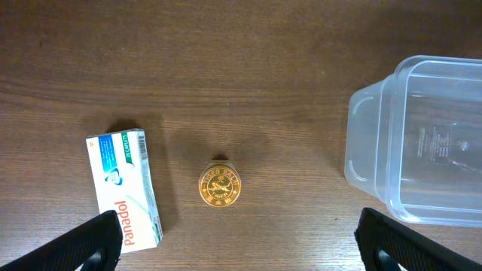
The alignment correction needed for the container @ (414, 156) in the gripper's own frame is 8.3in to the right and 3.2in down.
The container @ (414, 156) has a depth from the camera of 11.6in.
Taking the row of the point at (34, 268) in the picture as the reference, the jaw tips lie above it.
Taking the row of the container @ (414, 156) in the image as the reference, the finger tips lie below it.
